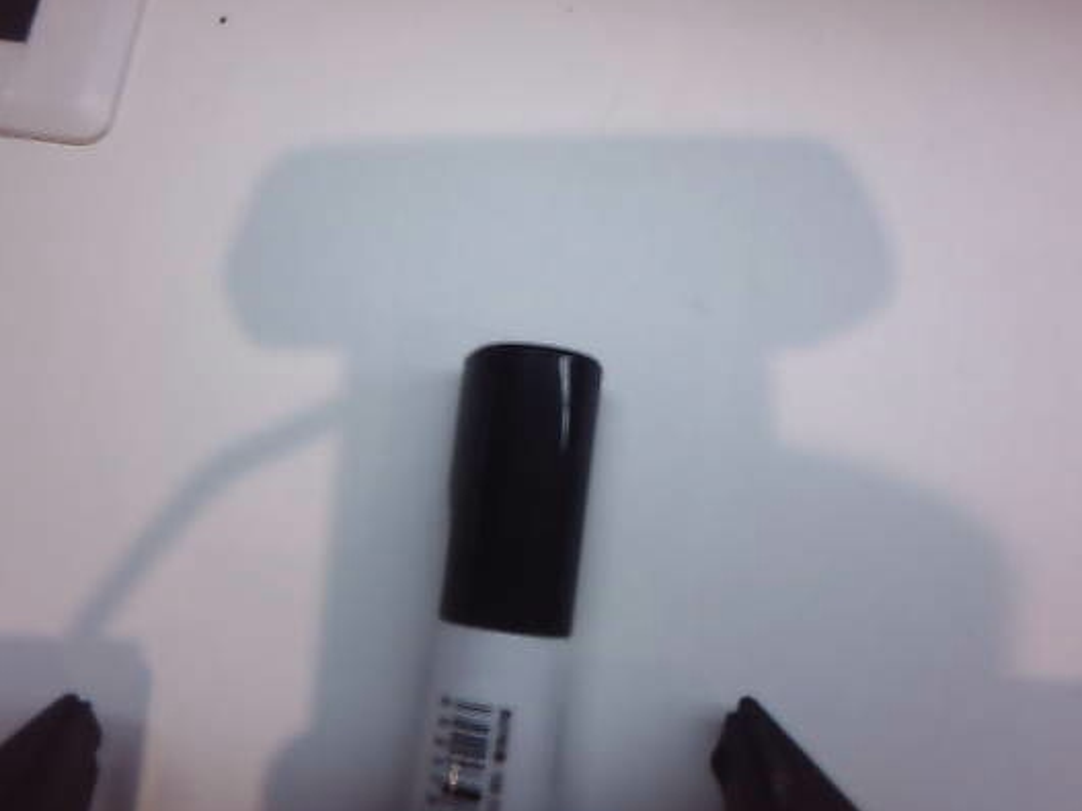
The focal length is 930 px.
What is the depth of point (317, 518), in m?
0.12
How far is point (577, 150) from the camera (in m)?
0.12
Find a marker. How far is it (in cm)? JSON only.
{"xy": [528, 399], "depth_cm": 10.3}
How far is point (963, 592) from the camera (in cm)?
10.8
